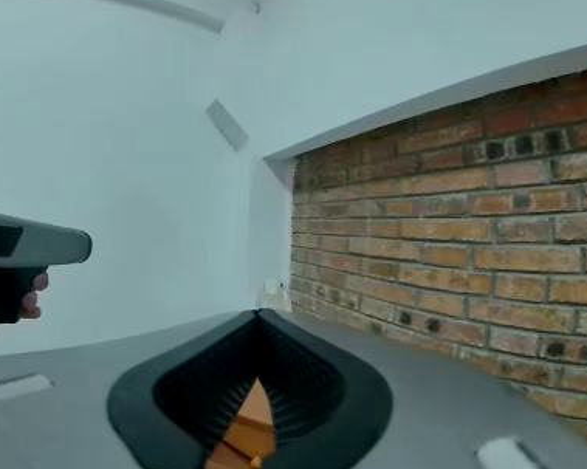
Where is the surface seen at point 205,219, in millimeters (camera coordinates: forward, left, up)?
(899, 357, 58)

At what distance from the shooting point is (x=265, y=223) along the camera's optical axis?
94.2 cm

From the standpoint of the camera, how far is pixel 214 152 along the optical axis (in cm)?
91.2

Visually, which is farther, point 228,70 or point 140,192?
point 228,70

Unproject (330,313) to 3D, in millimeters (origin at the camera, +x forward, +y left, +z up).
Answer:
(827, -133, -280)

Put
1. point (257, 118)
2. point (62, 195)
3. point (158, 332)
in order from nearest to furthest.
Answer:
point (62, 195) → point (158, 332) → point (257, 118)

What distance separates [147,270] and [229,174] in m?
0.519

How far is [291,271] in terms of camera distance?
99.9 centimetres

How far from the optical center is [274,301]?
0.856 meters

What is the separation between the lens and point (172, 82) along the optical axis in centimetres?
76.7

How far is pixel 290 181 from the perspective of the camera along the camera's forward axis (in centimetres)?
99.4

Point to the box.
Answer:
[236, 454]

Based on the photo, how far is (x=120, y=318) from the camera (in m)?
0.700

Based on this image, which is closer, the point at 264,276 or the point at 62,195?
the point at 62,195

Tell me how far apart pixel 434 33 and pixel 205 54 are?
3.169ft

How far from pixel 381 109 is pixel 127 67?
0.961 metres

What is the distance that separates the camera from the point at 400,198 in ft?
2.063

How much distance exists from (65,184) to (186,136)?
499mm
